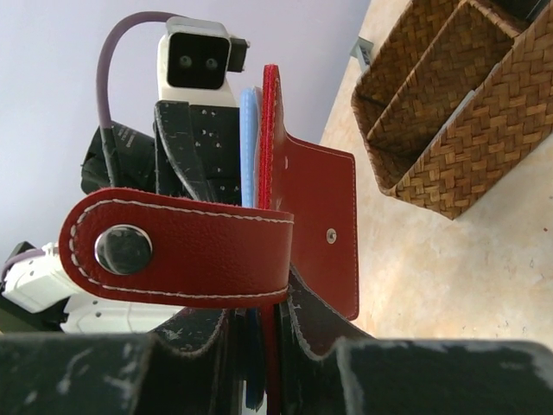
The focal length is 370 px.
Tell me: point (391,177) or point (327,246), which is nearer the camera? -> Point (327,246).
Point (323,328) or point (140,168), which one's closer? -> Point (323,328).
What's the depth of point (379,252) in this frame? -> 17.7 in.
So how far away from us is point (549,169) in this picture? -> 10.9 in.
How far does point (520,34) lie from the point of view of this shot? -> 9.4 in.
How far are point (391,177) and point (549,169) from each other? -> 4.9 in.
